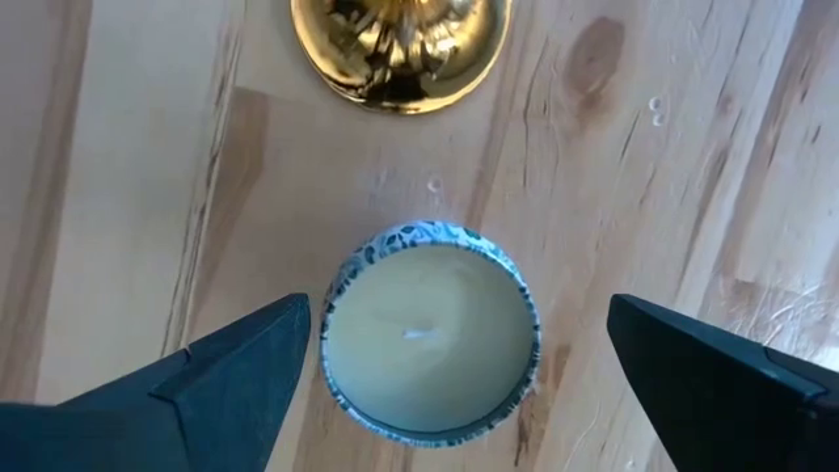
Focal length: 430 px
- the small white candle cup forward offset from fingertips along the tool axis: 7 mm.
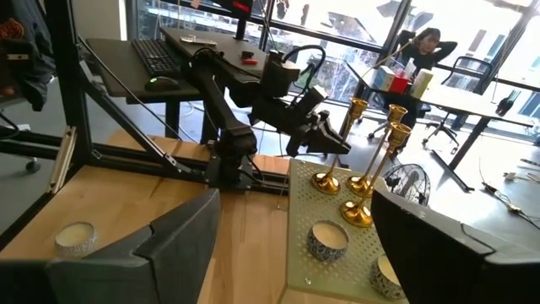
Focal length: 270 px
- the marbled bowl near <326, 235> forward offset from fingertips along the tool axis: 253 mm.
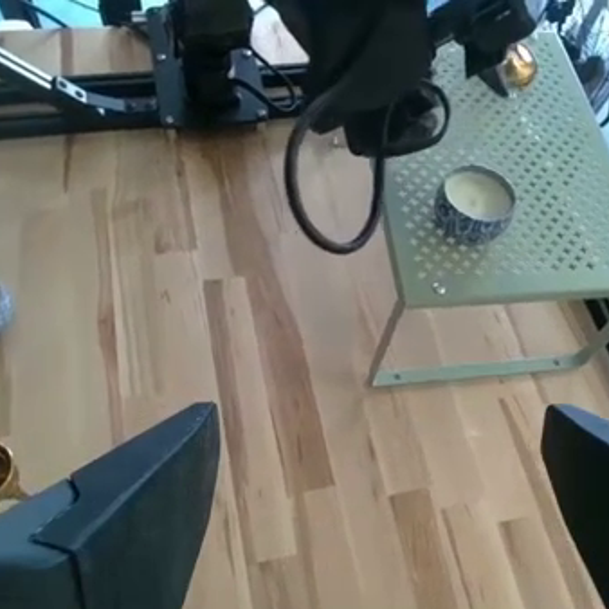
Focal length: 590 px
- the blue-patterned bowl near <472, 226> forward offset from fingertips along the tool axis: 362 mm.
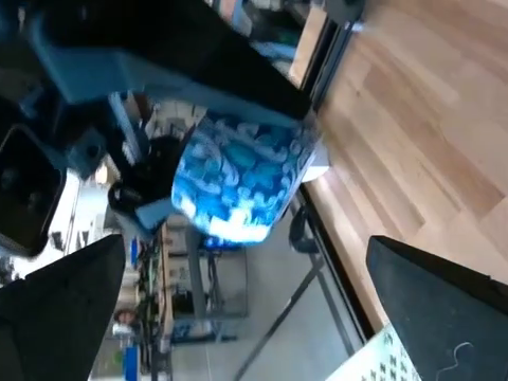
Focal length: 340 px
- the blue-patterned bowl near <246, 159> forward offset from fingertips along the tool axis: 12 mm.
